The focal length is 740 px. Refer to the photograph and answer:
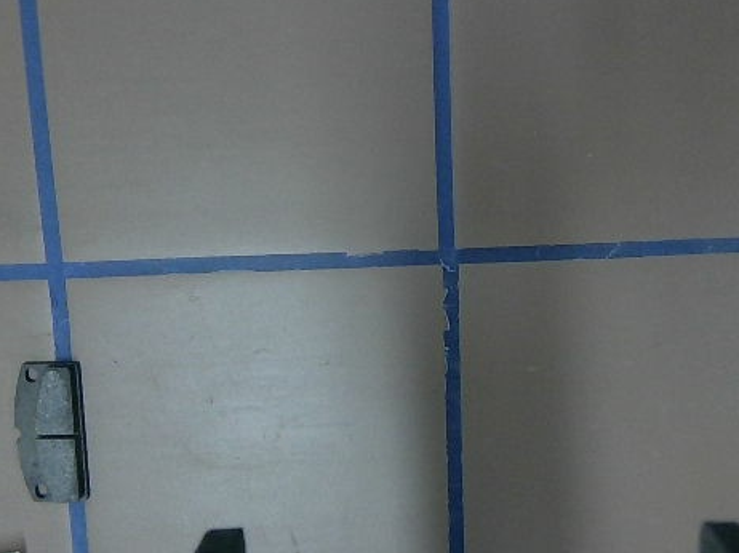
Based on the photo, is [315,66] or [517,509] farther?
[517,509]

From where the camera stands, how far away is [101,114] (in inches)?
17.76

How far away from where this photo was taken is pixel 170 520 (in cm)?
48.5

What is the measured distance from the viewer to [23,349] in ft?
1.544

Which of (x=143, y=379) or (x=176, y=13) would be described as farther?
(x=143, y=379)

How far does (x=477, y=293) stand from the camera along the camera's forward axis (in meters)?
0.463

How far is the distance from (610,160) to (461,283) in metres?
0.119

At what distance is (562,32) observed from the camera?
44.1cm

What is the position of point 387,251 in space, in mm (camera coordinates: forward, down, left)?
(460, -15, -12)

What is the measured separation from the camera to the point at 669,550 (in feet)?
1.591

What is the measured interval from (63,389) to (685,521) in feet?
1.338

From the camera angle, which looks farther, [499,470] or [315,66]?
[499,470]

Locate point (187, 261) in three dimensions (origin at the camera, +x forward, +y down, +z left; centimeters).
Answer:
(46.2, -0.9, 11.1)

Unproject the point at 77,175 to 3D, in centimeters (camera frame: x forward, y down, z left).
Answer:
(45.6, -6.1, 17.5)

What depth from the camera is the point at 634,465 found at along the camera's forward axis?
0.477 metres

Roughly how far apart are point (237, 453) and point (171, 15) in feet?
0.889

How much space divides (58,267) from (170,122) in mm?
113

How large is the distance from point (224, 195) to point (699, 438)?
0.342m

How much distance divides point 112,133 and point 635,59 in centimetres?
31.9

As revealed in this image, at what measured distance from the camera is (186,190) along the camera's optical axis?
457 millimetres

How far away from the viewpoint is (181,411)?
0.475m
